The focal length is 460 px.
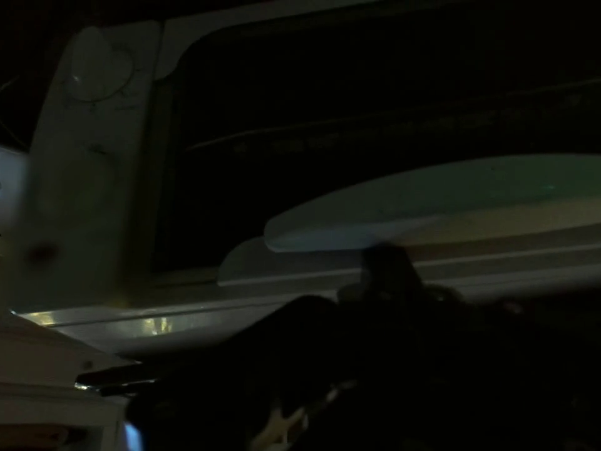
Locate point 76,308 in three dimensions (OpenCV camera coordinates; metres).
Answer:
(-0.096, 0.035, 0.195)

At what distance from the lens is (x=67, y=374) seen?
1.45m

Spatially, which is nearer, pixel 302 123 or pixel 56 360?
pixel 302 123

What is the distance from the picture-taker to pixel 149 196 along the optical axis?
0.720 ft

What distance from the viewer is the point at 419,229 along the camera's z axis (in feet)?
0.51

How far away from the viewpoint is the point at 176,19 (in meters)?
0.28

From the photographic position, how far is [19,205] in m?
0.22

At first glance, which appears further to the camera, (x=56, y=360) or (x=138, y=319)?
(x=56, y=360)

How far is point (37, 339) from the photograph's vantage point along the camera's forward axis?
1.43 metres

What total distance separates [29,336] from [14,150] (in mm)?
1285

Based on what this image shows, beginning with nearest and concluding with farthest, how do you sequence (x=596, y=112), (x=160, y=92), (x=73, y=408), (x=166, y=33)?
(x=596, y=112) → (x=160, y=92) → (x=166, y=33) → (x=73, y=408)

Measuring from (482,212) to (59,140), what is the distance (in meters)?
0.20

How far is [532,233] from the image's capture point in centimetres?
16.3

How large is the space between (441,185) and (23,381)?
155.4 cm

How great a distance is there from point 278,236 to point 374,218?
0.115 feet

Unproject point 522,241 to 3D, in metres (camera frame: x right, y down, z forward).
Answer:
(0.080, 0.006, 0.166)

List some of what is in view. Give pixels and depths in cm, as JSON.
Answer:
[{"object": "control panel", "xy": [82, 125], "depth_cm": 23.8}]

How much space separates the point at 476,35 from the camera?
0.805ft
